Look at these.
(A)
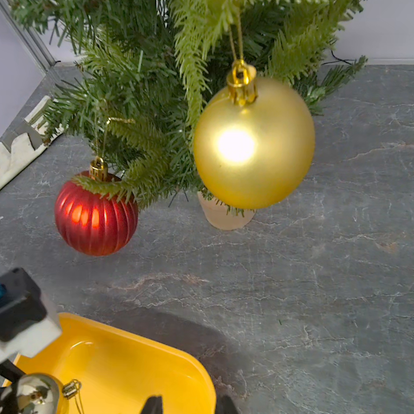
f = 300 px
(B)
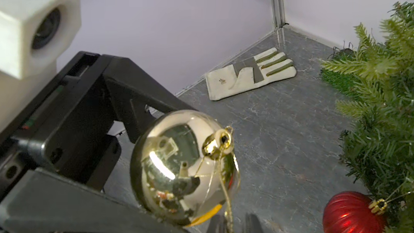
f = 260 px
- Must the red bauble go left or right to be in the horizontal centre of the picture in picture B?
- Left.
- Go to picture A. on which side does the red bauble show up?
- Left.
